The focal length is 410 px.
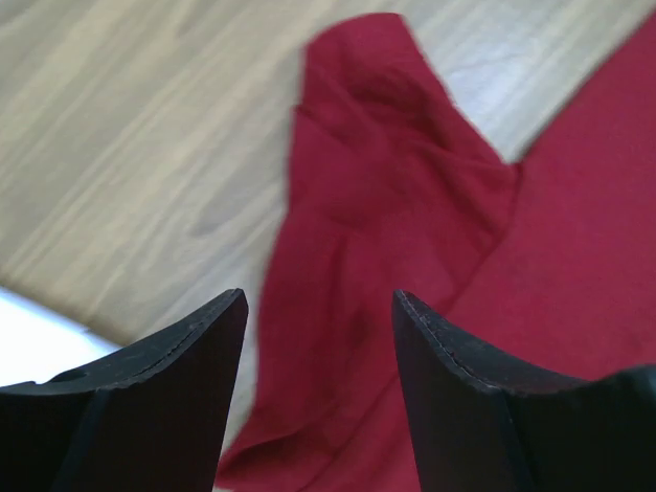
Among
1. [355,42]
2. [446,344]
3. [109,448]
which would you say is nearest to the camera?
[109,448]

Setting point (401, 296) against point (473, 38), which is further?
point (473, 38)

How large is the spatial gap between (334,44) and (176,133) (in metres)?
0.08

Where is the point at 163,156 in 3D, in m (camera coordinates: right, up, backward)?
(-0.077, 0.042, -0.193)

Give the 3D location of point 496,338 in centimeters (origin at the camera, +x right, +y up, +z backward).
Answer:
(8.2, -4.5, -19.6)

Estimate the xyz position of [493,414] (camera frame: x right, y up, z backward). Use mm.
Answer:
(23, -23, -55)

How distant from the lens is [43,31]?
0.19 m

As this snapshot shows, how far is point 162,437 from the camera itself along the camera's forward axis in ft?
0.26

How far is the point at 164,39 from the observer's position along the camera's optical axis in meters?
0.19

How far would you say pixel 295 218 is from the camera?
7.67 inches

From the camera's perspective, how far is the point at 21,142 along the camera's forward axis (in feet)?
0.64

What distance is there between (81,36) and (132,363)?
180 millimetres

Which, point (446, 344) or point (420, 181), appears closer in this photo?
point (446, 344)

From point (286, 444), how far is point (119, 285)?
0.11 m

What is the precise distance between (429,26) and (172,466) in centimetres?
19.7

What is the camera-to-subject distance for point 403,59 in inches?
7.22

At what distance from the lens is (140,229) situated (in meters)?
0.20

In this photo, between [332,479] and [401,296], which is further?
[332,479]

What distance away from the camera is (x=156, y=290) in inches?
7.74

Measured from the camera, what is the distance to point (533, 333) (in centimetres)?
19.5

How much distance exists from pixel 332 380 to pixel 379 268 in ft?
0.19

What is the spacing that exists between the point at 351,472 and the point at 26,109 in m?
0.23

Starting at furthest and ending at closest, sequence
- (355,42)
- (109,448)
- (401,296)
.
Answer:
(355,42), (401,296), (109,448)
